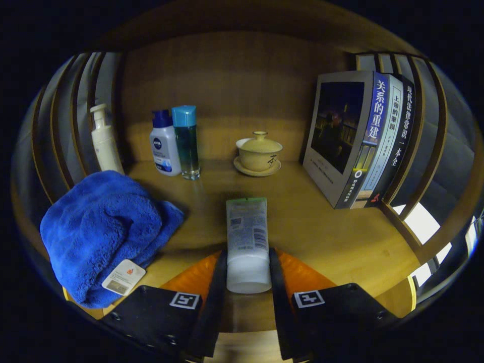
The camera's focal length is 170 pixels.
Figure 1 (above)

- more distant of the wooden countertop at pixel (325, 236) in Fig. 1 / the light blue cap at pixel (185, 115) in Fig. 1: light blue cap
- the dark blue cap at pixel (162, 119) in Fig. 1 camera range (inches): 9.7
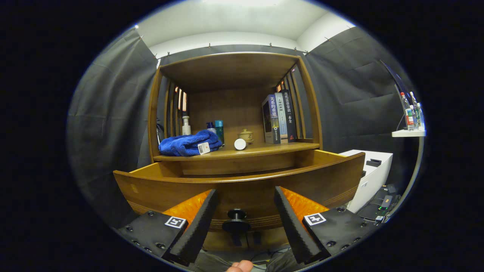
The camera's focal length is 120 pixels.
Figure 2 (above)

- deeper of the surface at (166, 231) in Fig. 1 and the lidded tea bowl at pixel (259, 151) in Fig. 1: lidded tea bowl at pixel (259, 151) in Fig. 1
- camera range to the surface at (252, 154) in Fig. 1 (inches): 11.8
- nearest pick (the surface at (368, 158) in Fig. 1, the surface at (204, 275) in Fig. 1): surface at (204, 275) in Fig. 1
